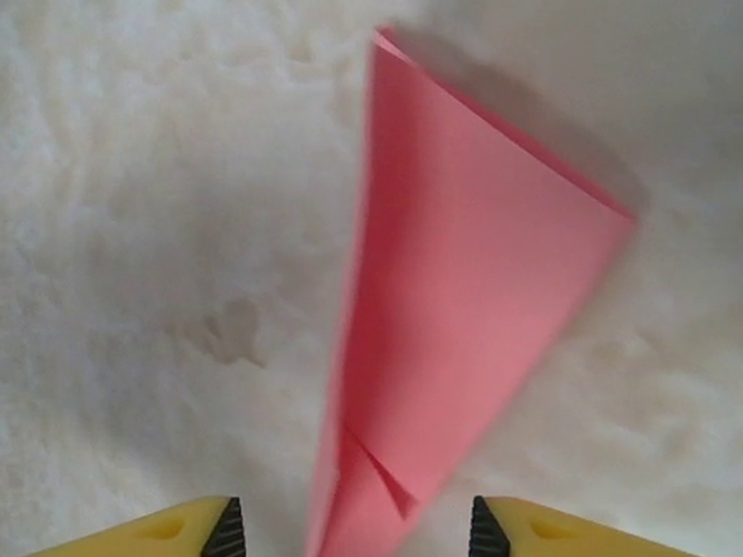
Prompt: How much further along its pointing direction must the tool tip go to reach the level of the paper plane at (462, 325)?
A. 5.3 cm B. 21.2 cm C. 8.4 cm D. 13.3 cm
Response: C

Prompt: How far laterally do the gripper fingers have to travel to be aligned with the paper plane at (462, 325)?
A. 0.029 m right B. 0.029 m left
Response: A

